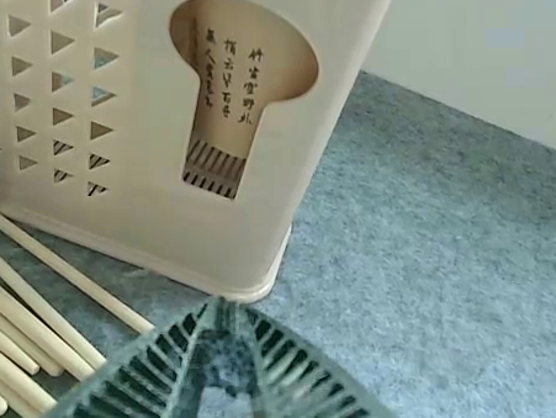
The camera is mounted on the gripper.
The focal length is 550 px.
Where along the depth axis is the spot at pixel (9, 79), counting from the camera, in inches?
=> about 8.0 inches
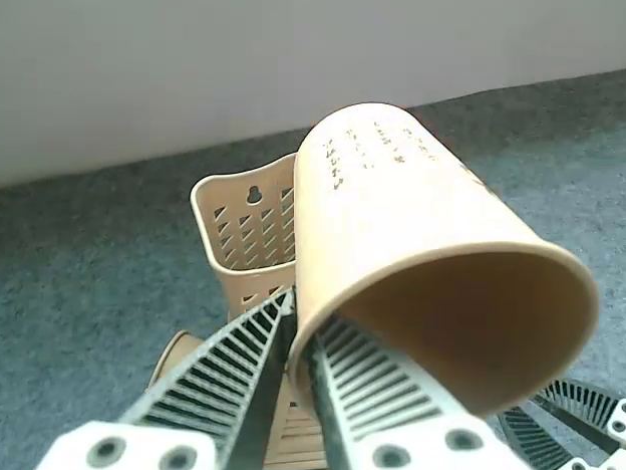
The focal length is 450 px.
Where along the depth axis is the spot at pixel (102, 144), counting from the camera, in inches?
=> about 18.9 inches
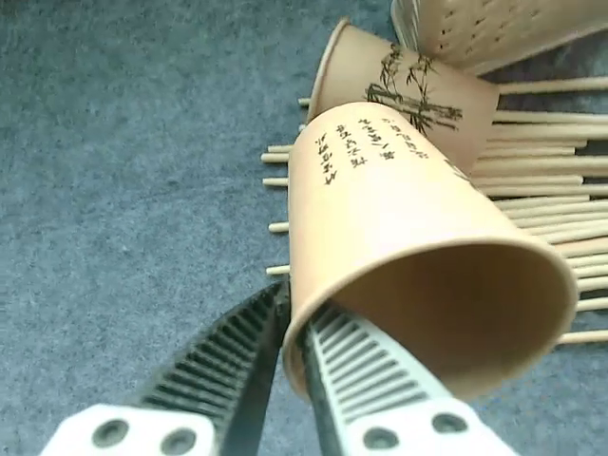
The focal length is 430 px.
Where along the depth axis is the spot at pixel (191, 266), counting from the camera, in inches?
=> about 12.0 inches
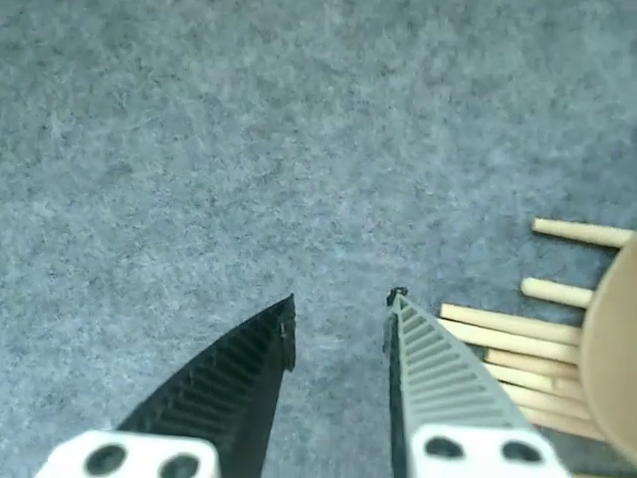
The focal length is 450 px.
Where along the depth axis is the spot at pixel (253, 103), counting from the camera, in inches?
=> about 5.8 inches
